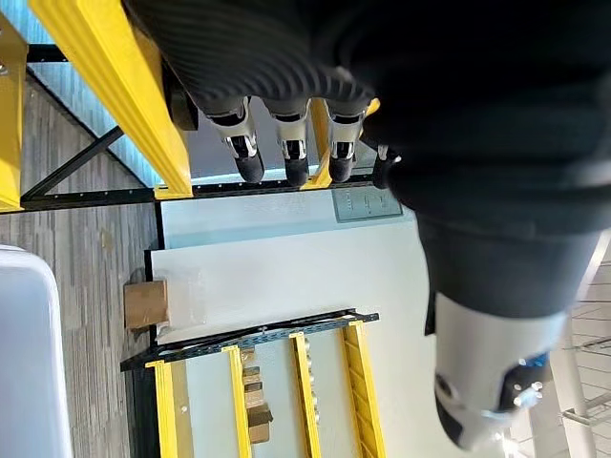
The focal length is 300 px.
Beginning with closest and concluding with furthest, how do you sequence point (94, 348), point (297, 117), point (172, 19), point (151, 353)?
point (172, 19), point (297, 117), point (94, 348), point (151, 353)

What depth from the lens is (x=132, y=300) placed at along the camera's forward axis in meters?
1.453

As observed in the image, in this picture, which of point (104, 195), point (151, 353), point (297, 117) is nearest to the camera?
point (297, 117)

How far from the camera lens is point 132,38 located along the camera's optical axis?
38.4cm

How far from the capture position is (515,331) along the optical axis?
0.064 metres

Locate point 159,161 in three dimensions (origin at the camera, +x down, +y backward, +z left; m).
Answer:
(-0.155, -0.552, 0.280)

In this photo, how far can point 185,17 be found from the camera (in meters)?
0.063

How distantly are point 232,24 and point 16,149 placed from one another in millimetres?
927

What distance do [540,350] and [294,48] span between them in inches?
3.38

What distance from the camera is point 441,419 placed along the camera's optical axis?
0.089 metres

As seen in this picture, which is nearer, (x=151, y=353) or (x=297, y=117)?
(x=297, y=117)

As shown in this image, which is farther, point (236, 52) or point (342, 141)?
point (342, 141)

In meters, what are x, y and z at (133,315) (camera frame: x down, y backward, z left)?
(0.331, -1.433, 0.853)

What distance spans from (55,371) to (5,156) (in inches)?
24.61

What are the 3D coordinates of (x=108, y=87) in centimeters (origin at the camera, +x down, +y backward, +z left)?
(-18.6, -35.1, 23.9)

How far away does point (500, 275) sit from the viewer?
60 millimetres

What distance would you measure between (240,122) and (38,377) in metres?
0.348

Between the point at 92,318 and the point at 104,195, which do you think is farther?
the point at 92,318

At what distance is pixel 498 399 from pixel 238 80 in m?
0.104

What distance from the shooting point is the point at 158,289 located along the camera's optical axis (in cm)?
154.3

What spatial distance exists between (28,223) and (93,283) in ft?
1.175

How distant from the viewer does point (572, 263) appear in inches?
2.21

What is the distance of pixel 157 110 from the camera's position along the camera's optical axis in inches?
19.12
